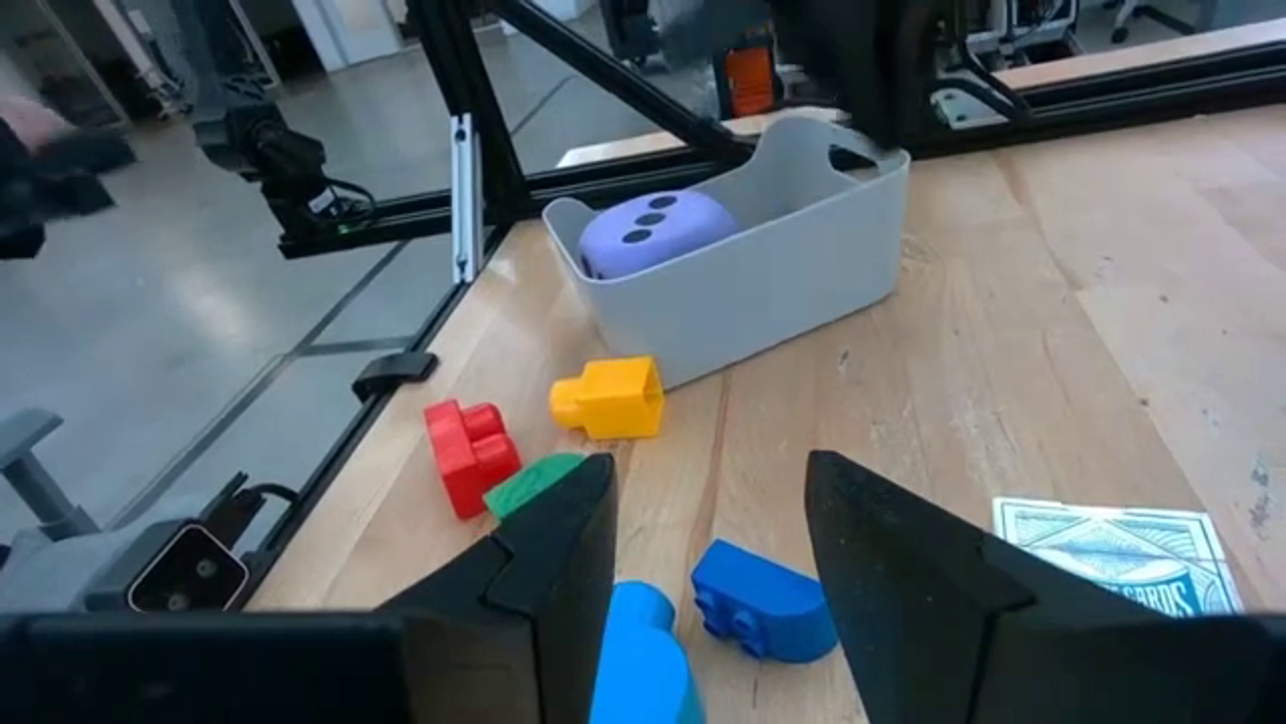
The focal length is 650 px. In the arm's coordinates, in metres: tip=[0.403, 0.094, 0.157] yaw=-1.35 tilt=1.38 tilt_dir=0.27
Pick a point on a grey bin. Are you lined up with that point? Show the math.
Grey bin: pixel (788, 226)
Spot straight below the gripper: below the image
Offset right in the image ≈ 0.049 m
Offset up in the image ≈ 0.237 m
Image right, in the arm's axes = (cos(yaw), sin(yaw)) = (cos(-1.35), sin(-1.35)) = (0.219, -0.976)
Image up, in the arm's axes = (-sin(yaw), cos(yaw)) = (0.976, 0.219)
Move = offset right × image right + offset up × image up = 0.049 × (0.219, -0.976) + 0.237 × (0.976, 0.219) = (0.242, 0.004) m
New position = tip + move = (0.403, 0.094) + (0.242, 0.004) = (0.645, 0.098) m
Distance to move = √(0.242² + 0.004²) = 0.242 m
Lined up (within 0.02 m)? 0.242 ≥ 0.02, so no
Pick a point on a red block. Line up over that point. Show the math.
Red block: pixel (467, 453)
Spot straight below the gripper: below the image
Offset right in the image ≈ -0.130 m
Offset up in the image ≈ 0.168 m
Image right, in the arm's axes = (cos(yaw), sin(yaw)) = (cos(-1.35), sin(-1.35)) = (0.219, -0.976)
Image up, in the arm's axes = (-sin(yaw), cos(yaw)) = (0.976, 0.219)
Move = offset right × image right + offset up × image up = -0.130 × (0.219, -0.976) + 0.168 × (0.976, 0.219) = (0.135, 0.164) m
New position = tip + move = (0.403, 0.094) + (0.135, 0.164) = (0.538, 0.258) m
Distance to move = √(0.135² + 0.164²) = 0.212 m
Lined up before moving (within 0.02 m)? 0.212 ≥ 0.02, so no
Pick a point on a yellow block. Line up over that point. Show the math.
Yellow block: pixel (607, 395)
Spot straight below the gripper: below the image
Offset right in the image ≈ -0.060 m
Offset up in the image ≈ 0.195 m
Image right, in the arm's axes = (cos(yaw), sin(yaw)) = (cos(-1.35), sin(-1.35)) = (0.219, -0.976)
Image up, in the arm's axes = (-sin(yaw), cos(yaw)) = (0.976, 0.219)
Move = offset right × image right + offset up × image up = -0.060 × (0.219, -0.976) + 0.195 × (0.976, 0.219) = (0.177, 0.101) m
New position = tip + move = (0.403, 0.094) + (0.177, 0.101) = (0.580, 0.195) m
Distance to move = √(0.177² + 0.101²) = 0.204 m
Lined up before moving (within 0.02 m)? 0.204 ≥ 0.02, so no
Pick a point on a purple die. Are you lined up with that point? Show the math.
Purple die: pixel (648, 232)
Spot straight below the gripper: below the image
Offset right in the image ≈ -0.023 m
Offset up in the image ≈ 0.253 m
Image right, in the arm's axes = (cos(yaw), sin(yaw)) = (cos(-1.35), sin(-1.35)) = (0.219, -0.976)
Image up, in the arm's axes = (-sin(yaw), cos(yaw)) = (0.976, 0.219)
Move = offset right × image right + offset up × image up = -0.023 × (0.219, -0.976) + 0.253 × (0.976, 0.219) = (0.242, 0.078) m
New position = tip + move = (0.403, 0.094) + (0.242, 0.078) = (0.645, 0.172) m
Distance to move = √(0.242² + 0.078²) = 0.254 m
Lined up (within 0.02 m)? 0.254 ≥ 0.02, so no
